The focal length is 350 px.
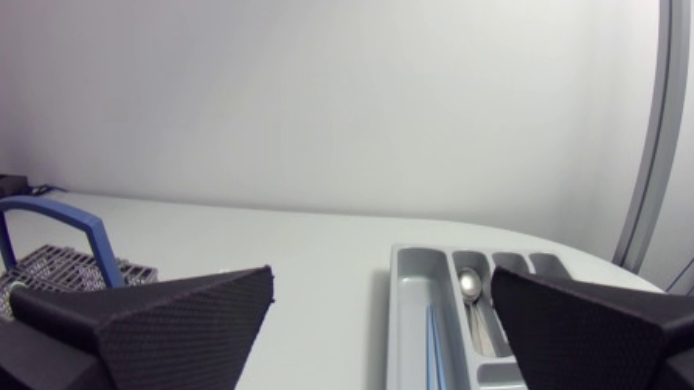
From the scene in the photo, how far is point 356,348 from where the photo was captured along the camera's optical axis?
0.409m

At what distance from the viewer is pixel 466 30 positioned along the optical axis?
0.649m

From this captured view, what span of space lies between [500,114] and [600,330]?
2.454 ft

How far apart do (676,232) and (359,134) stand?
104.5cm

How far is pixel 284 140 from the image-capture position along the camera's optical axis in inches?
29.92

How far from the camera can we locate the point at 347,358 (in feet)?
1.291

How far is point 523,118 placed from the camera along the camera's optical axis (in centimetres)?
70.7

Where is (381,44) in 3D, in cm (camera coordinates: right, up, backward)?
(6.5, 30.8, -67.5)

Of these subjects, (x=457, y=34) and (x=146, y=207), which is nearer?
(x=457, y=34)

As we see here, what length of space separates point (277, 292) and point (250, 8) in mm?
569

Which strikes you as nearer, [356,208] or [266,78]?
[266,78]

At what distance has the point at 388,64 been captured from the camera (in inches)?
27.11

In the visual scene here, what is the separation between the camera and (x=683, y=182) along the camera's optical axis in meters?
0.697

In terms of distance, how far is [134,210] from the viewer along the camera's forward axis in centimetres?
75.7

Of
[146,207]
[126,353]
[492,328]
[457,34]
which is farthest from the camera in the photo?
[146,207]

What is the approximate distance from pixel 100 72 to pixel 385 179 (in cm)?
79.6

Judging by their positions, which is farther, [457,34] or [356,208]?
[356,208]

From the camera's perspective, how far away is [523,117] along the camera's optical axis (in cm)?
70.6

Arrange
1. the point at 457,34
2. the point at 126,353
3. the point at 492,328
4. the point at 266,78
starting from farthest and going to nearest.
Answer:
1. the point at 266,78
2. the point at 457,34
3. the point at 492,328
4. the point at 126,353

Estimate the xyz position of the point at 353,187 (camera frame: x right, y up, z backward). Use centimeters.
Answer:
(1.4, 1.7, -78.9)

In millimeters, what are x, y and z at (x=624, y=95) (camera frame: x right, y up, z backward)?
(688, 249, -655)

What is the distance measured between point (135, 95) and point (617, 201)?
128.6cm

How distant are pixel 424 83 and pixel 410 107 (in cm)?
6.1
